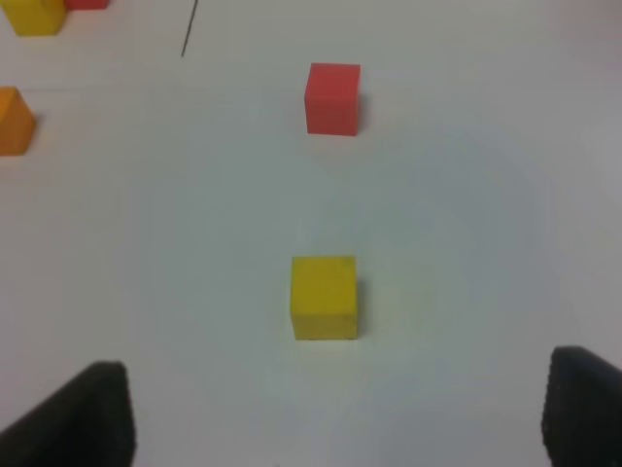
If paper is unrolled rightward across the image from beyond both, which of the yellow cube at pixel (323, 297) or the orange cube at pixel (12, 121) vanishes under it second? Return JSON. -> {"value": "the yellow cube"}
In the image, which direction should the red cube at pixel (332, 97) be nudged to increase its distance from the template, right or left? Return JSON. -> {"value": "right"}
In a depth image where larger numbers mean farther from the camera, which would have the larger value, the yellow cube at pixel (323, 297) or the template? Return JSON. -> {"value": "the template"}
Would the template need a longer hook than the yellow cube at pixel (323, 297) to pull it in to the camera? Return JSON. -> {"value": "yes"}
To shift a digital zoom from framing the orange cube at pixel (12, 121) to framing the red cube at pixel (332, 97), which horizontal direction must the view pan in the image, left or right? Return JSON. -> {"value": "right"}
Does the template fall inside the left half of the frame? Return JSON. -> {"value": "yes"}
